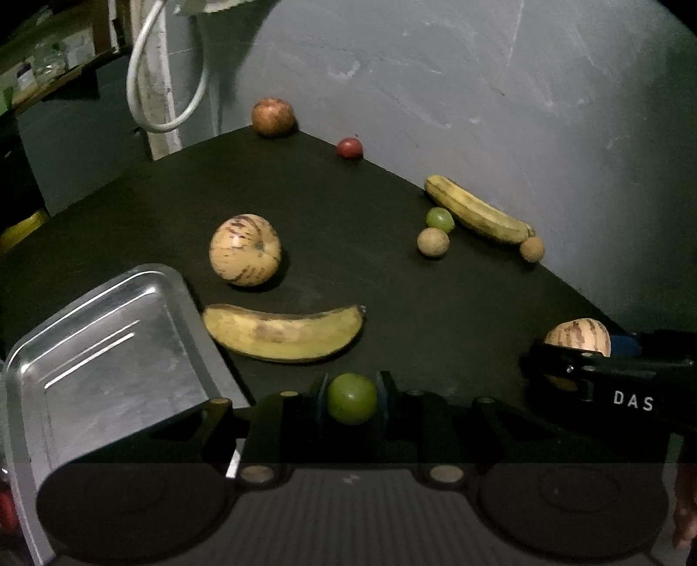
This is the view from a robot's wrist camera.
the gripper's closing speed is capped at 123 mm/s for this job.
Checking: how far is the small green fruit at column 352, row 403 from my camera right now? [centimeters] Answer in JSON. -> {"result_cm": 13.6}
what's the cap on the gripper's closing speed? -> the closing speed is capped at 123 mm/s.
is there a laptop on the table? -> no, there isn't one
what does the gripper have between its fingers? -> a small round green fruit
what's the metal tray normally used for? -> it's normally used for holding or carrying food and other items.
